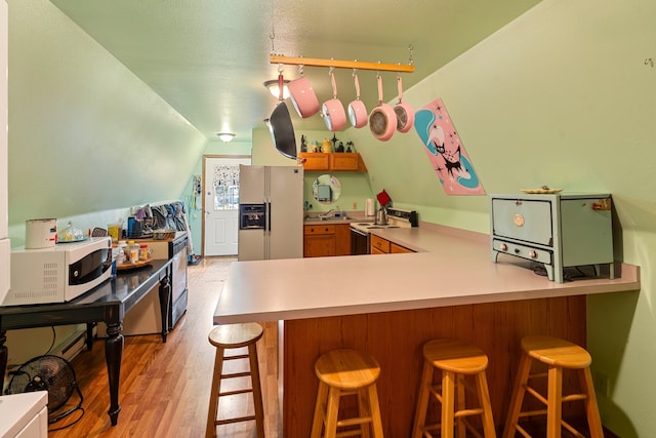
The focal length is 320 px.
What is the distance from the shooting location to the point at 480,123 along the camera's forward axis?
7.09ft

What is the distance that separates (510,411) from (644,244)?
1.01m

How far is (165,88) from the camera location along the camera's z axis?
114 inches

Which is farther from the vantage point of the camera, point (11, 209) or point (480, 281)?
point (11, 209)

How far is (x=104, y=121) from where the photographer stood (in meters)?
2.41

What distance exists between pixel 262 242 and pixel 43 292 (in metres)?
2.60

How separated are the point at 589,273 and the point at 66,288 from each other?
284 centimetres

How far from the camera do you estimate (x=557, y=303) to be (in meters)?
1.78

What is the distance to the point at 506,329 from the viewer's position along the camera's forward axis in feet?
5.65

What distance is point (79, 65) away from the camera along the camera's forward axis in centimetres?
190

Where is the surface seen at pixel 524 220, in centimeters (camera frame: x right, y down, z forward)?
(103, 1, 168)

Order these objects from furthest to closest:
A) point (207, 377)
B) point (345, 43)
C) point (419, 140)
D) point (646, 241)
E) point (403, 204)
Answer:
point (403, 204) > point (419, 140) > point (207, 377) > point (345, 43) > point (646, 241)

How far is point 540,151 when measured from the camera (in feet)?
6.10

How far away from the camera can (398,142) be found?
3.40 meters

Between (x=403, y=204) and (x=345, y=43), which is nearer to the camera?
(x=345, y=43)

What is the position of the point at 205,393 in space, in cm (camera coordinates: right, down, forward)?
(-83, 118, 218)

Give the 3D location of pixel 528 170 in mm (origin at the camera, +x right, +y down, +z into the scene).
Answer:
(1273, -306, 2033)

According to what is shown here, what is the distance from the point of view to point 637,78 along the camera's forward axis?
1.26 meters

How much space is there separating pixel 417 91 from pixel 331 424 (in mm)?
2409

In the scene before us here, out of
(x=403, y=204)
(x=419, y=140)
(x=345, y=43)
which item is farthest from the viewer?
(x=403, y=204)

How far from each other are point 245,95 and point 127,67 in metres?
1.00

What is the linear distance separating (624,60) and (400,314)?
1.42m

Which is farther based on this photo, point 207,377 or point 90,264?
point 207,377
